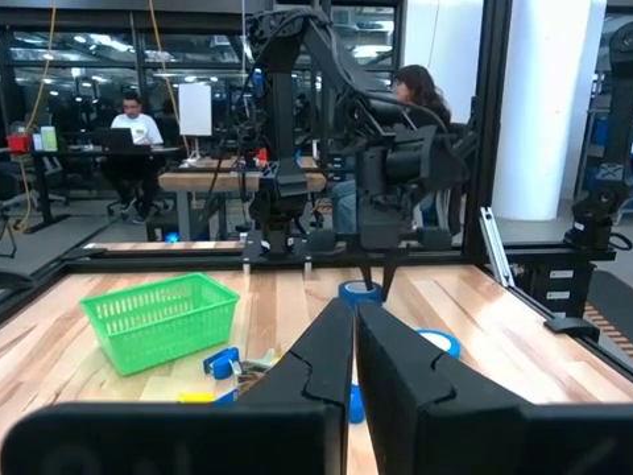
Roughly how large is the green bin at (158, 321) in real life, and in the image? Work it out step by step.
Real size ≈ 15.2 cm
Edges: (98, 339), (234, 294)
Size in pixels = √((234 − 98)² + (339 − 294)²) = 143 px
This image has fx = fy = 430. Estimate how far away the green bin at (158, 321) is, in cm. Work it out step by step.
Distance = focal length × real size ÷ size in pixels = 430 × 15.2 ÷ 143 = 45.7 cm
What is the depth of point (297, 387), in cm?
6.2
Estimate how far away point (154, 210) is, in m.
3.857
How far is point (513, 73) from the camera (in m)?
3.948
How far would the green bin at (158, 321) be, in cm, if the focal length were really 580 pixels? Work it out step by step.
Distance = focal length × real size ÷ size in pixels = 580 × 15.2 ÷ 143 = 61.7 cm
